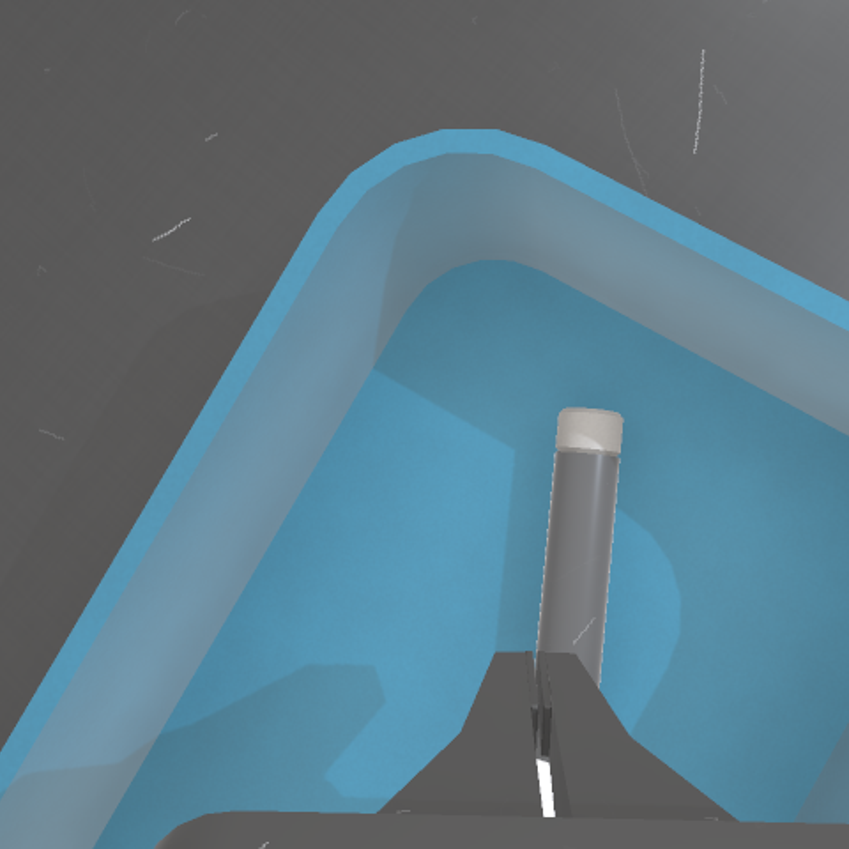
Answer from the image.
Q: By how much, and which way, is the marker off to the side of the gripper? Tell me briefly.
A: Roughly 1.1 centimetres to the right for the marker.
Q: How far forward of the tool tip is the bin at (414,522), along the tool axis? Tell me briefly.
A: Around 5.0 centimetres to go.
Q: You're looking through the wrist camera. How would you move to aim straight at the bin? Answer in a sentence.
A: Shift 2.4 centimetres to the left and 0.6 centimetres up.
